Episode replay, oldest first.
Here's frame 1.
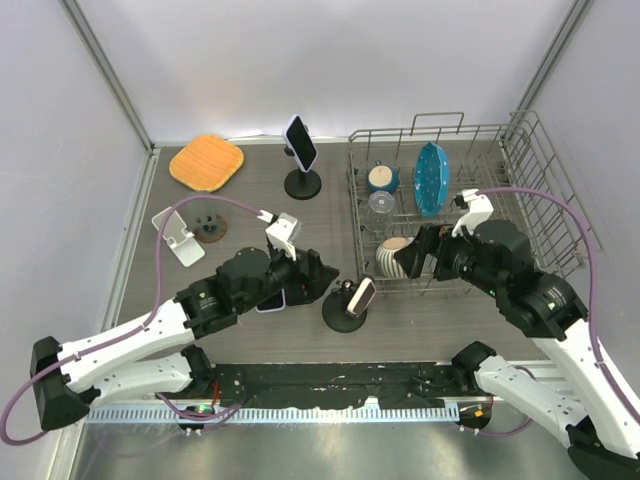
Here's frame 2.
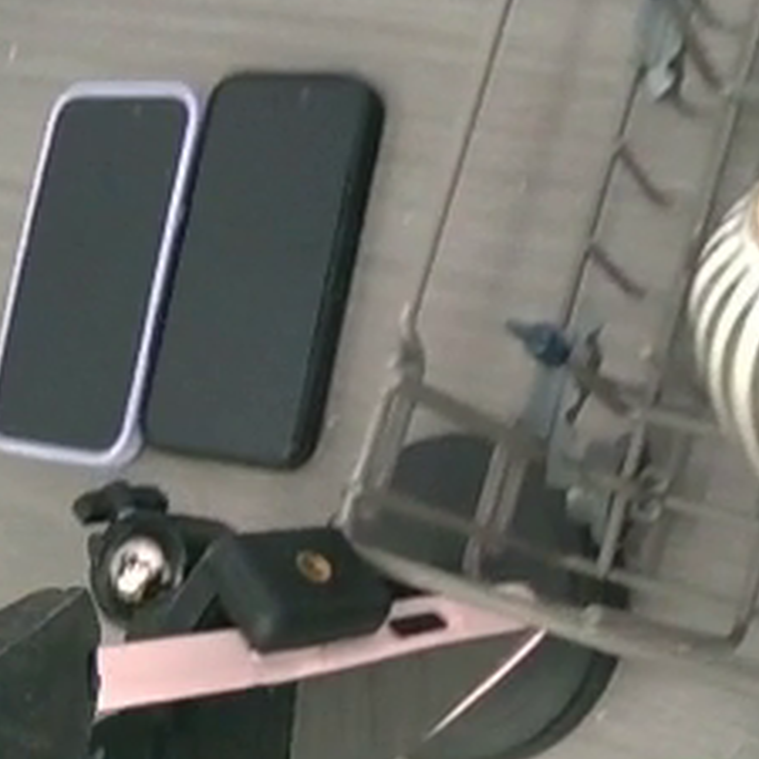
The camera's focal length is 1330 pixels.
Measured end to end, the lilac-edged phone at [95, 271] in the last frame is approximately 15 cm.
